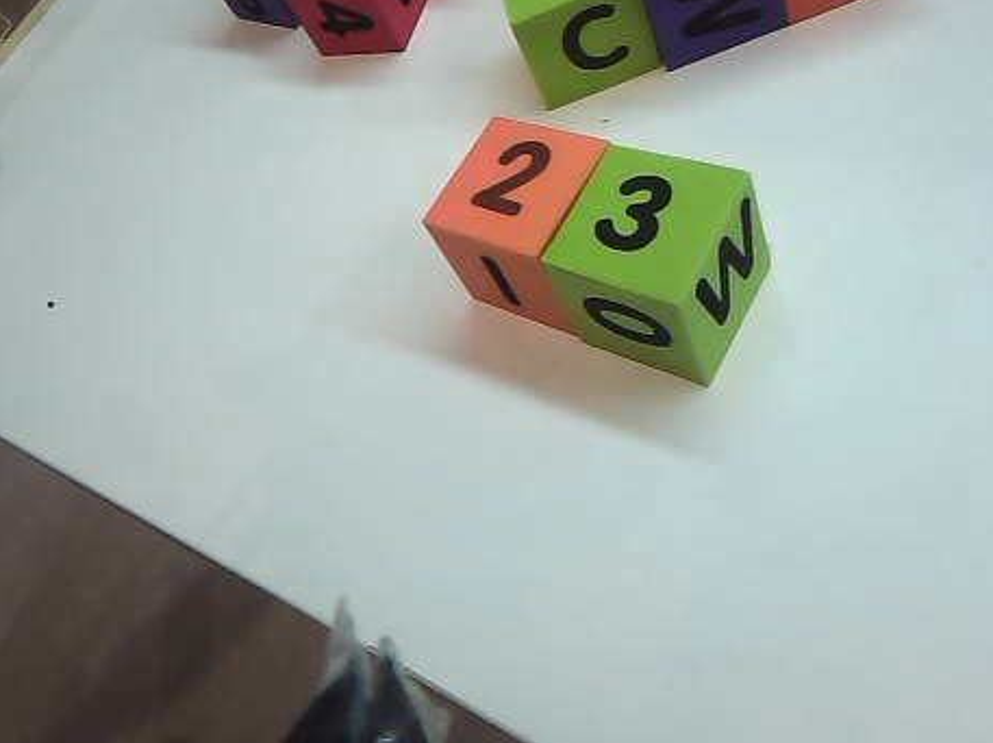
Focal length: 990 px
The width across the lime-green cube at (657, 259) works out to 0.067 meters.
